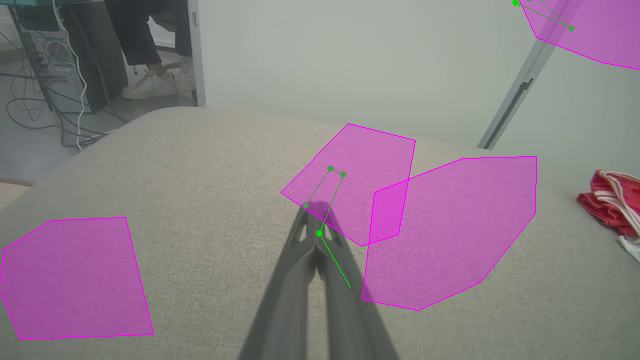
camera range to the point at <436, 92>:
774 millimetres
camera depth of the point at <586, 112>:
756 millimetres
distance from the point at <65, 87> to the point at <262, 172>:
1380 millimetres
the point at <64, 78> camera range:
1026 millimetres
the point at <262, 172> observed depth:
323 millimetres
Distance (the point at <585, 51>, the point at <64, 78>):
1953 millimetres
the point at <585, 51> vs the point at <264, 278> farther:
The point at <585, 51>
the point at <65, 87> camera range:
1049 millimetres
